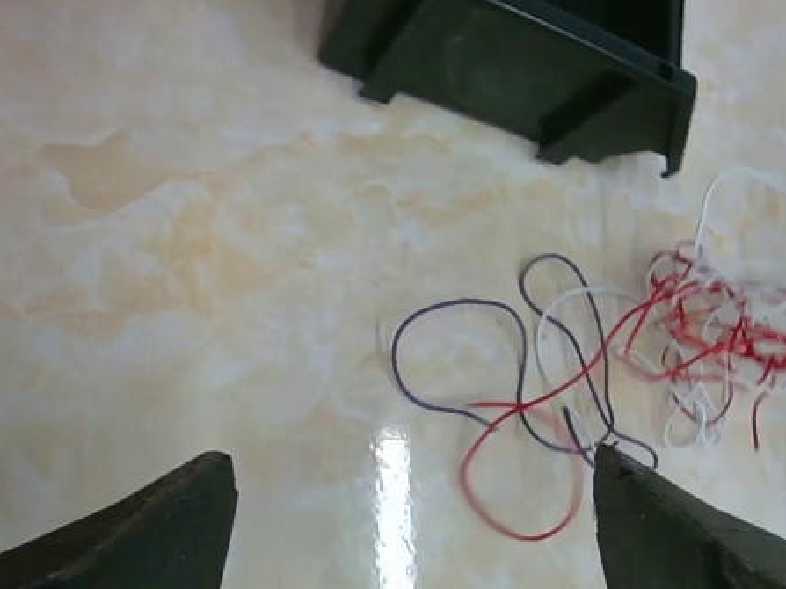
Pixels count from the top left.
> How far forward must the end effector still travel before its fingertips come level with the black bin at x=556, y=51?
Close to 168 mm.
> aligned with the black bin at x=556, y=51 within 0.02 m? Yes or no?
no
